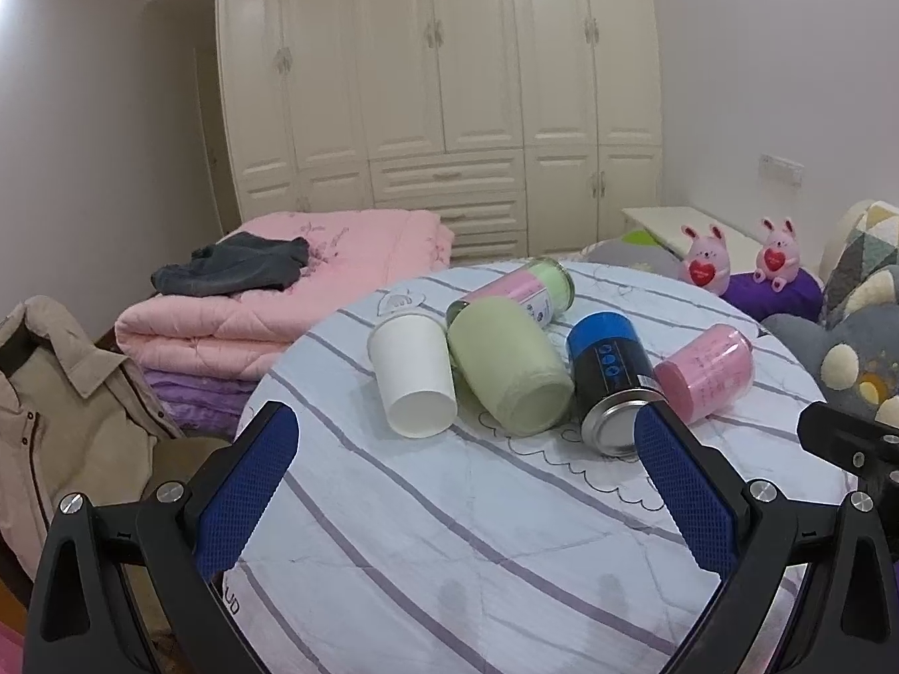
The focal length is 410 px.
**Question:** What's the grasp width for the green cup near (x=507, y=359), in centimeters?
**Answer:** 6.9 centimeters

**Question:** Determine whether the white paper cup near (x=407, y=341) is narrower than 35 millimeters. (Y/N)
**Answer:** N

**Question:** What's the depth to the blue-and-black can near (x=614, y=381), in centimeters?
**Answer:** 25.5 centimeters

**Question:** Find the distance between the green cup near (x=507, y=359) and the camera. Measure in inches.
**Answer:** 11.7 inches

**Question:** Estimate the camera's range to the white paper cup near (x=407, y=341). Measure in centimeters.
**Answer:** 32.4 centimeters

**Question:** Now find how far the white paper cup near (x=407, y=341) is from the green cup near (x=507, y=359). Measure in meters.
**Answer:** 0.082 meters

